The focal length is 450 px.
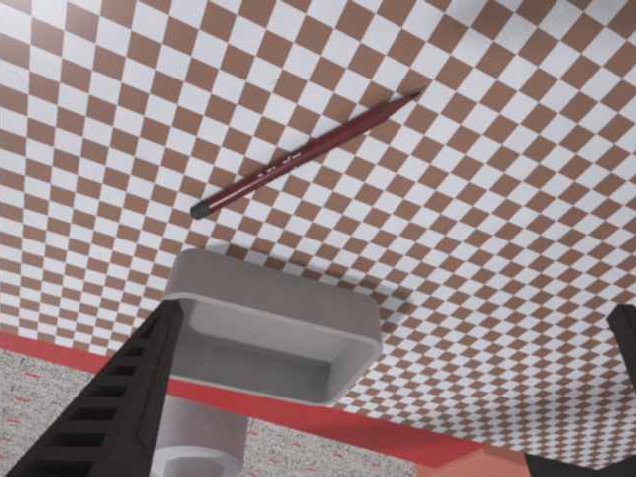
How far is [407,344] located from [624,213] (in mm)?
154

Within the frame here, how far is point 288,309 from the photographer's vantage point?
24.6 centimetres

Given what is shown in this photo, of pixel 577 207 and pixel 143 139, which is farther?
pixel 577 207

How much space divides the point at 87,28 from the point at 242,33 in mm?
59

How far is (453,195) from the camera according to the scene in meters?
0.224

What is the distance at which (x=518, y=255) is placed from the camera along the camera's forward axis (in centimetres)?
25.3

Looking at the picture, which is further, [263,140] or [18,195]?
[18,195]

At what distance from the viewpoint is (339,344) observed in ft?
1.017

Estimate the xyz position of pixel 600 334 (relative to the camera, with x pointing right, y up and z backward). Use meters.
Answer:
(0.193, -0.066, -0.305)

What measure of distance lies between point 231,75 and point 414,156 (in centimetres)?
8.9

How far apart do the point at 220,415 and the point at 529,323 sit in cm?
28.7

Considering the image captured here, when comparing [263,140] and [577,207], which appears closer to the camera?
[263,140]

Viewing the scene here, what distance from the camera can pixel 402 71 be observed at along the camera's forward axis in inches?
7.12

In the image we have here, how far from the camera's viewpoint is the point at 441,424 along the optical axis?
402mm

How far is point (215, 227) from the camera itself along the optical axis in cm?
24.0

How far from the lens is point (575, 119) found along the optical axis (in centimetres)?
19.5

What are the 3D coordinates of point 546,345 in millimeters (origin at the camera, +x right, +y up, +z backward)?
(160, -75, -314)
